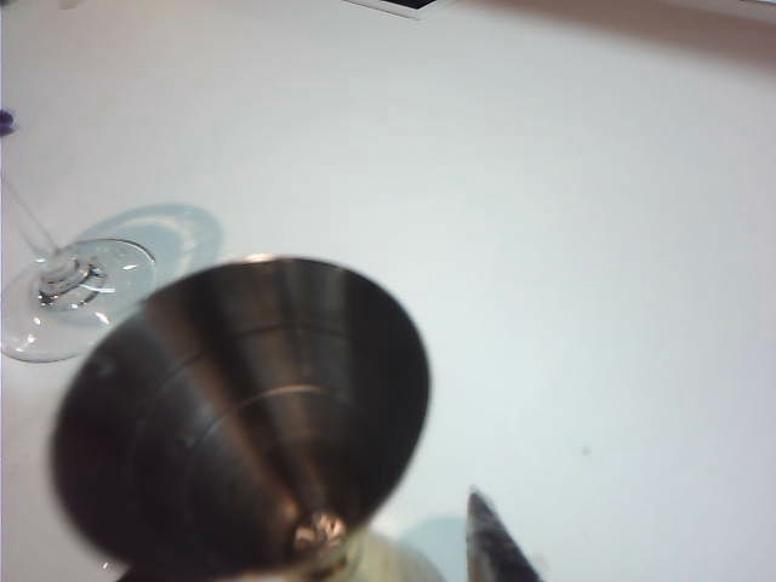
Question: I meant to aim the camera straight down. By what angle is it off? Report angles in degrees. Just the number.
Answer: 43

